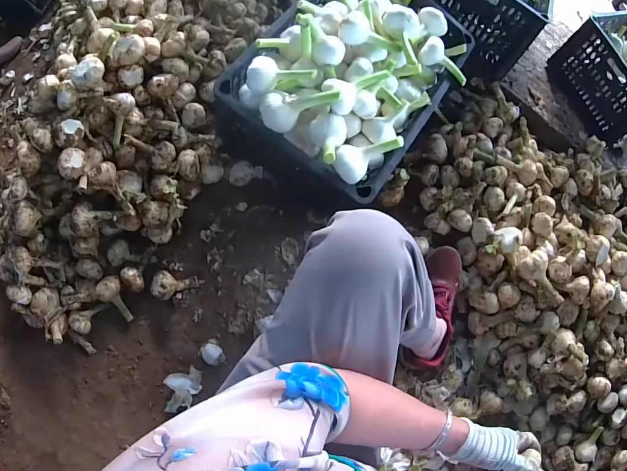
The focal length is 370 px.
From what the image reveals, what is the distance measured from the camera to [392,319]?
1.168 ft

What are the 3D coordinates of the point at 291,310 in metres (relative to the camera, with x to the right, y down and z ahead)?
(-0.022, 0.075, 0.366)

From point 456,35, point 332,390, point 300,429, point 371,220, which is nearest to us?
point 300,429

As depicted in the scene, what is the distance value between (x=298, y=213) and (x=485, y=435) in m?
0.550

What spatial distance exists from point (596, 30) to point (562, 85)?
0.217m

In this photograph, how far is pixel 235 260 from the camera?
2.422 feet

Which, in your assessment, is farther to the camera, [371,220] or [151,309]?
[151,309]

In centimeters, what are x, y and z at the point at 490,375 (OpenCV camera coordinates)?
(40.2, 31.5, 72.5)

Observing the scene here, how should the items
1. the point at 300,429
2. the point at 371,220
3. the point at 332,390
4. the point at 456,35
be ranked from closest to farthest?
the point at 300,429 < the point at 332,390 < the point at 371,220 < the point at 456,35

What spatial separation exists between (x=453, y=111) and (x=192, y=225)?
717 mm

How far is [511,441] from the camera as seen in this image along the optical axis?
13.46 inches

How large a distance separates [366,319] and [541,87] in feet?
2.942

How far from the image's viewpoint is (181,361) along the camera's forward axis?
0.676 meters

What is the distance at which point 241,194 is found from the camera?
0.764 m

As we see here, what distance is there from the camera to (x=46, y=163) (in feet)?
1.808

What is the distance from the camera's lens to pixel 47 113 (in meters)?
0.535

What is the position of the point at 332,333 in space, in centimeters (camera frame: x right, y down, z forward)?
(1.8, 9.3, 34.4)

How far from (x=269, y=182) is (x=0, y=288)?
0.717 meters

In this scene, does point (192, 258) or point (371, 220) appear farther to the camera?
point (192, 258)

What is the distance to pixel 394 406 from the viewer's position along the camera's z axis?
33.5 cm

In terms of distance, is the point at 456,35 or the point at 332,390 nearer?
the point at 332,390

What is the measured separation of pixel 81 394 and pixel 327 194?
2.289ft

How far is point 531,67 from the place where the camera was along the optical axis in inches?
32.88
